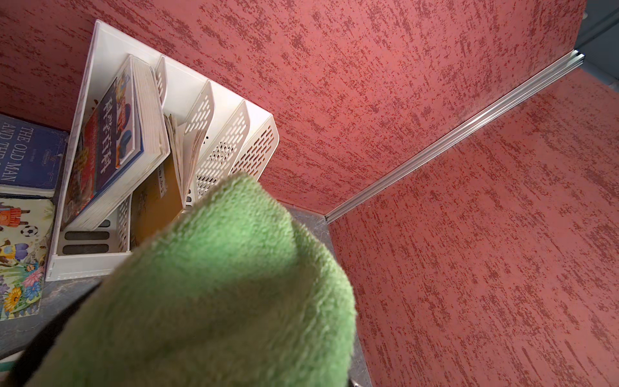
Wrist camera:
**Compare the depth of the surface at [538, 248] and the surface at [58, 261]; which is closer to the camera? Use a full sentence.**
When the surface at [538, 248] and the surface at [58, 261] are compared by distance to the camera, the closer is the surface at [58, 261].

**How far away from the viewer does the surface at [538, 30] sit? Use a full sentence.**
From the lens, the surface at [538, 30] is about 20.9 in away.

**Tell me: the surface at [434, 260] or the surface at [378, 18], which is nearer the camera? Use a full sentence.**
In the comparison between the surface at [434, 260] and the surface at [378, 18], the closer to the camera is the surface at [378, 18].

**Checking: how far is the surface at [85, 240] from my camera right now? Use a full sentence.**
From the lens, the surface at [85, 240] is about 15.3 in away.

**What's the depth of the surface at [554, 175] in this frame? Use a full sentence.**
The distance from the camera to the surface at [554, 175] is 23.8 in.

